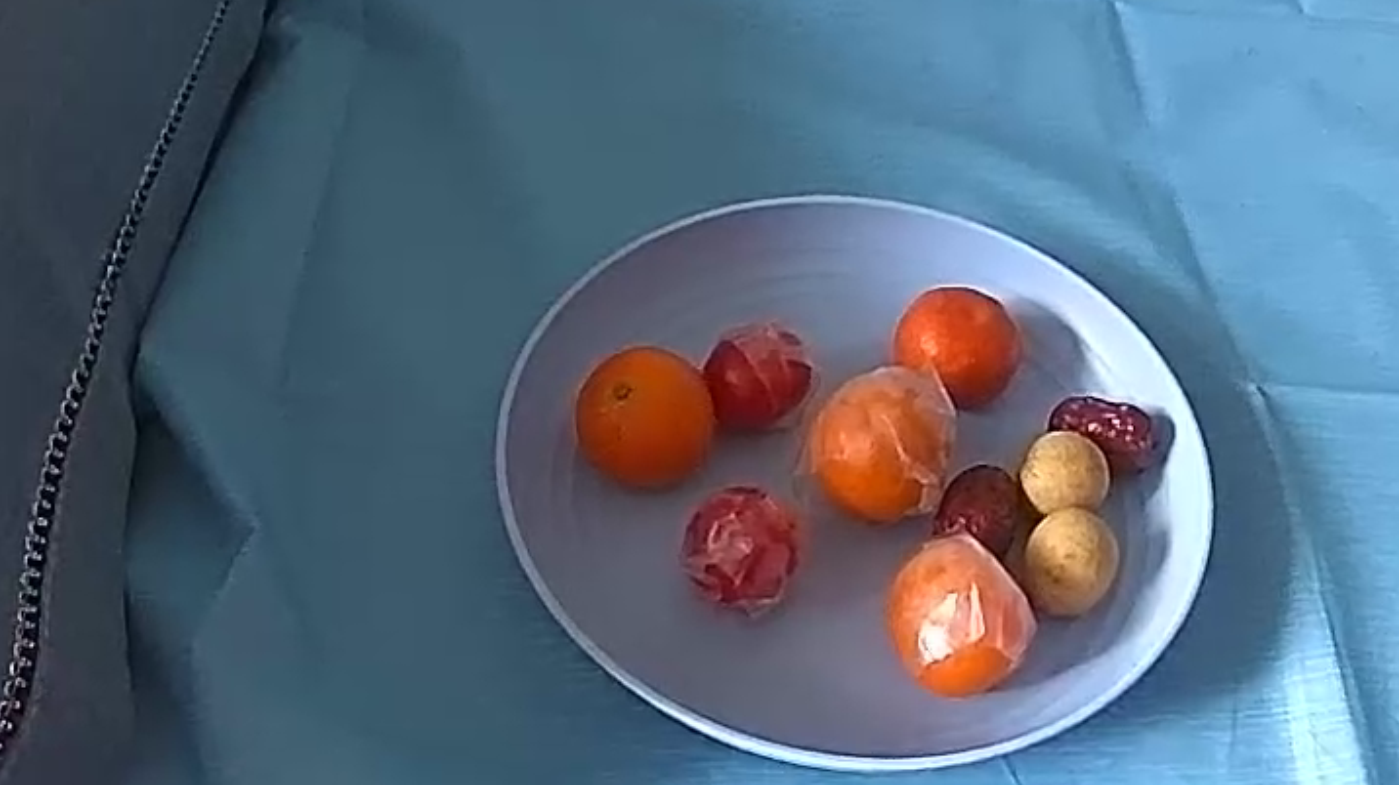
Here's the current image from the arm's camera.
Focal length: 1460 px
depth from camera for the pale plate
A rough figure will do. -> 36 centimeters
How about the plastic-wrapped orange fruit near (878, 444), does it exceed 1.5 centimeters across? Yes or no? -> yes
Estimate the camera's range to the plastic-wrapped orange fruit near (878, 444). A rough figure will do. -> 37 centimeters
